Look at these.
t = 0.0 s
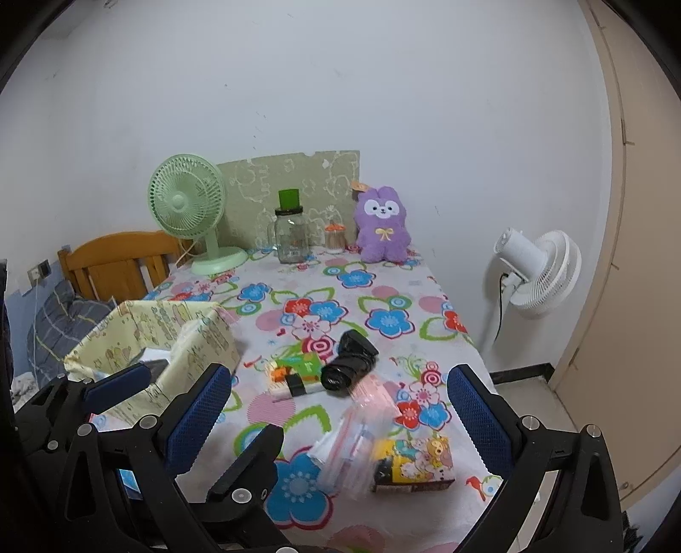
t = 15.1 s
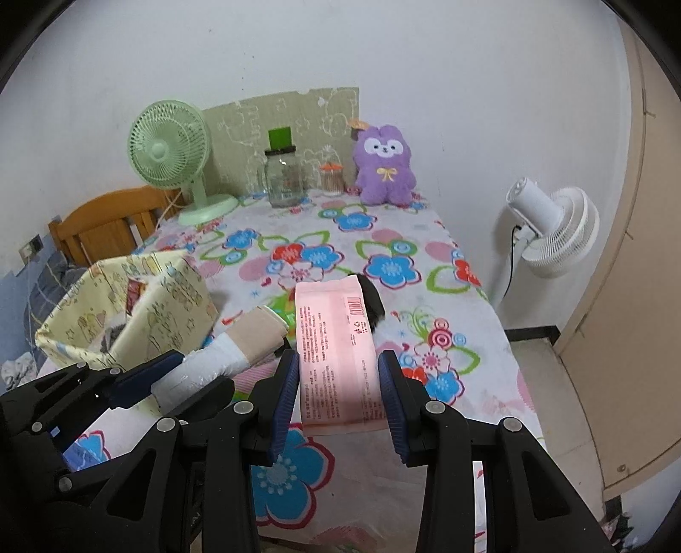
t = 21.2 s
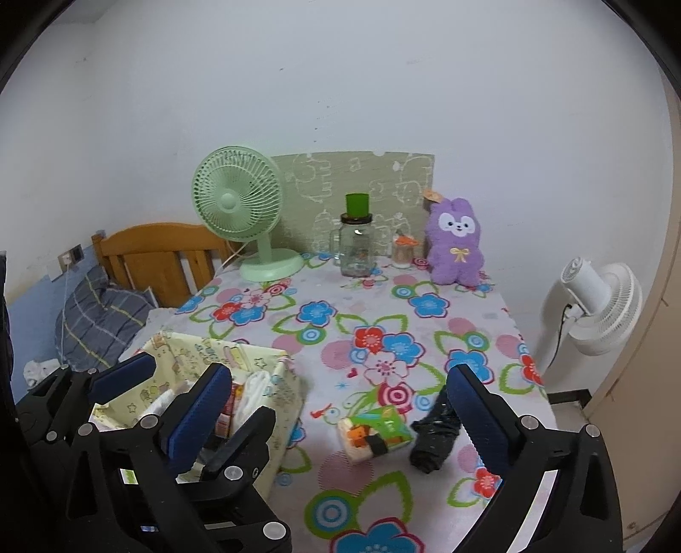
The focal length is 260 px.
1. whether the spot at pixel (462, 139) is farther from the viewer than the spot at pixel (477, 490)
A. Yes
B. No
A
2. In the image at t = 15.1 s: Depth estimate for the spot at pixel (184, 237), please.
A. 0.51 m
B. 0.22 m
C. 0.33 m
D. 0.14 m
A
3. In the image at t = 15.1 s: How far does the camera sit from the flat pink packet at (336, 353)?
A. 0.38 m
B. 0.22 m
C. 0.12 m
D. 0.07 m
C
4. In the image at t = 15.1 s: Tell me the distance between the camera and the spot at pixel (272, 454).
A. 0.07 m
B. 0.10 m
A
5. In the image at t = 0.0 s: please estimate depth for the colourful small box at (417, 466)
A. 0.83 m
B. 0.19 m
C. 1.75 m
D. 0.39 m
B
